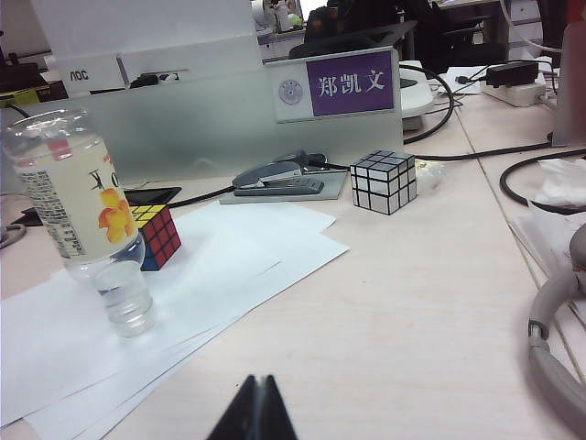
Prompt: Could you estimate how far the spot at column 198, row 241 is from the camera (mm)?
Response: 526 millimeters.

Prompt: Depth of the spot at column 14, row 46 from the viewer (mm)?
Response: 4401 millimeters.

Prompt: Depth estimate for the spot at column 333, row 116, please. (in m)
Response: 0.63 meters.

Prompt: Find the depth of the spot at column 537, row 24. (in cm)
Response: 323 centimeters.

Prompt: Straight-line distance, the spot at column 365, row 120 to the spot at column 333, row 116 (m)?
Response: 0.05 meters.

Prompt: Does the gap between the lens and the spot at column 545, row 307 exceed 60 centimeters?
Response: No.

